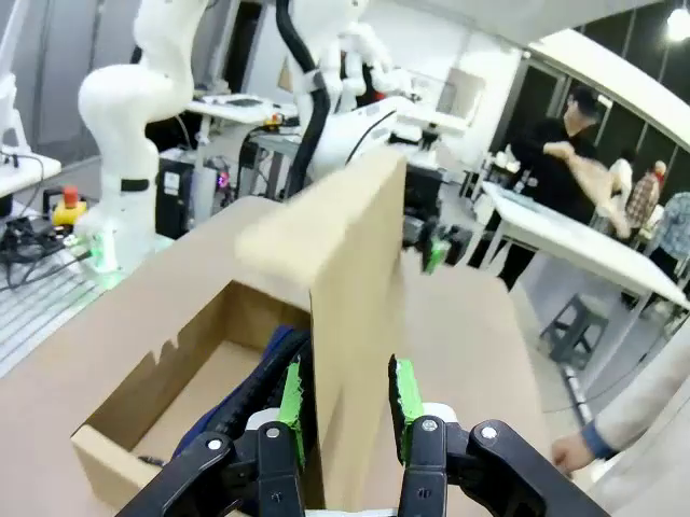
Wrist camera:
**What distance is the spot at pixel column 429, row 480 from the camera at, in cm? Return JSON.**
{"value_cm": 8.3}

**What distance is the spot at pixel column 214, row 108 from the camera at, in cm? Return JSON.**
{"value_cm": 210.2}

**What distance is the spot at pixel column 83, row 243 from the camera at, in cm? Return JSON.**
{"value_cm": 65.4}

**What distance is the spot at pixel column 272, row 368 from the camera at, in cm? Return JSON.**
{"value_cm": 27.0}

